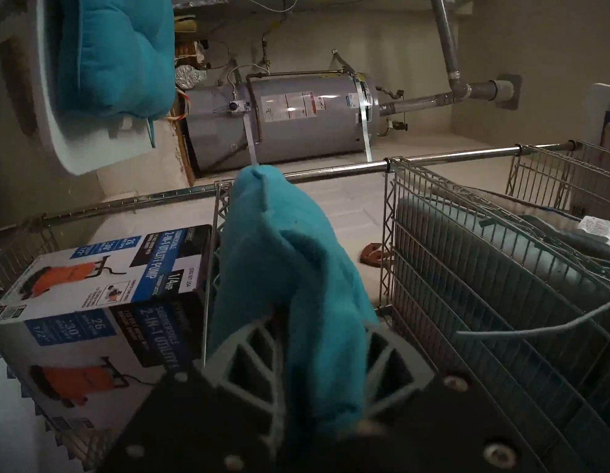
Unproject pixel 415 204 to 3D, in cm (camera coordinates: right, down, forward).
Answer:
(22.8, -6.8, 60.3)

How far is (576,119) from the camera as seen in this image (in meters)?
1.696

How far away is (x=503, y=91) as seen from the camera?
7.119ft

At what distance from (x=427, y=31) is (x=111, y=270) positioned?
3225mm

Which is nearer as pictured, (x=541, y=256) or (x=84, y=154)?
(x=541, y=256)

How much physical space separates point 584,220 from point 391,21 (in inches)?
112.07

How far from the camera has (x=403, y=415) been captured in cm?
6.4

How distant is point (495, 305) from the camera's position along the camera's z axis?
41.6 cm

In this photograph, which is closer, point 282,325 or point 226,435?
point 226,435

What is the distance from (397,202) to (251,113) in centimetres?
164.6

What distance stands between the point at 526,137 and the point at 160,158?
109.05 inches

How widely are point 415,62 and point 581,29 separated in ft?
4.844

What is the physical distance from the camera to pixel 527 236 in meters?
0.321

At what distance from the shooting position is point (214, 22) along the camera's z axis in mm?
2081

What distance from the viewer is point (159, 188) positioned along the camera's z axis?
6.607ft

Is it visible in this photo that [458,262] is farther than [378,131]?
No

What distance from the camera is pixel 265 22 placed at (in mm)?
2213

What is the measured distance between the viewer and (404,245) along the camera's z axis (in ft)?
2.228

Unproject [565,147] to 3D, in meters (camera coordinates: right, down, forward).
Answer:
(0.733, -0.253, 0.714)

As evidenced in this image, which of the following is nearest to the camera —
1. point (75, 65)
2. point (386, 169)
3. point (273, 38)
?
point (75, 65)

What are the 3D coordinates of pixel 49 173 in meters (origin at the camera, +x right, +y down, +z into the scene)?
(-1.287, -0.315, 1.345)

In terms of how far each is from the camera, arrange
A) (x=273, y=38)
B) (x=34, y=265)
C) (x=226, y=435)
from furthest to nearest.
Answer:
(x=273, y=38)
(x=34, y=265)
(x=226, y=435)

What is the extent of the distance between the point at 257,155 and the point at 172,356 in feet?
6.584
